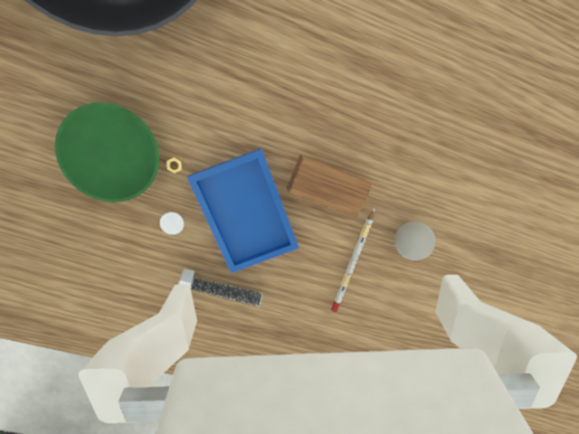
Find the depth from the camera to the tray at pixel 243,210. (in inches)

14.4in.

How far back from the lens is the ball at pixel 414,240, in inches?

14.1in.

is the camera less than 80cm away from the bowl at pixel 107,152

Yes.

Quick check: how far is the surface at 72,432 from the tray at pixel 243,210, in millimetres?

1411mm.

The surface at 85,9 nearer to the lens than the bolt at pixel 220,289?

Yes.

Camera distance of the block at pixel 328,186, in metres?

0.346m.

